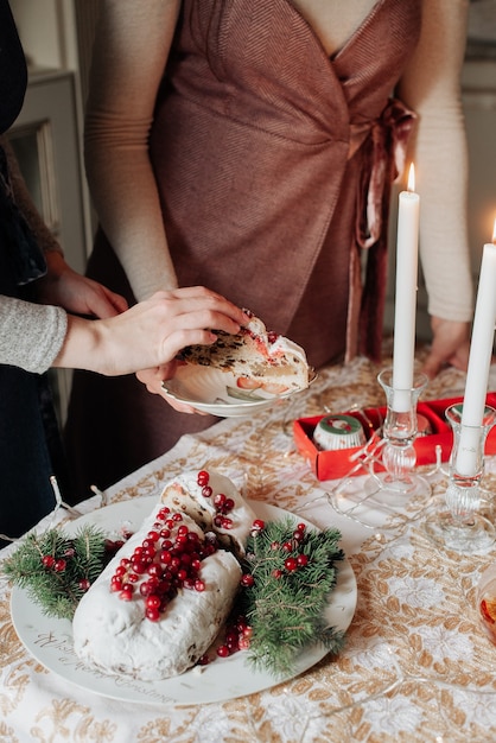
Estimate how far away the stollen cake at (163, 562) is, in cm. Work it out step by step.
Opposite edges: (229, 480), (89, 665)
Physical span ~ 20.4 cm
Span in pixels = sqrt((229 - 89)**2 + (665 - 480)**2) = 232 px
Focal length ~ 830 px
Depth = focal length * physical span / span in pixels = 830 * 20.4 / 232 = 73.0 cm
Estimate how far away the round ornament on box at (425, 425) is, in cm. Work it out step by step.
Opposite edges: (420, 414), (420, 437)
Physical span ~ 3.2 cm
Span in pixels = 437 - 414 = 23 px
Depth = focal length * physical span / span in pixels = 830 * 3.2 / 23 = 115.5 cm
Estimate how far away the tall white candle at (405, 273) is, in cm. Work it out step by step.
Opposite edges: (410, 165), (400, 412)
Physical span ~ 29.1 cm
Span in pixels = sqrt((410 - 400)**2 + (412 - 165)**2) = 247 px
Depth = focal length * physical span / span in pixels = 830 * 29.1 / 247 = 97.8 cm
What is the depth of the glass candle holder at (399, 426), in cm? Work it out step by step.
Opposite edges: (390, 368), (394, 495)
Physical span ~ 16.1 cm
Span in pixels = sqrt((394 - 390)**2 + (495 - 368)**2) = 127 px
Depth = focal length * physical span / span in pixels = 830 * 16.1 / 127 = 105.2 cm
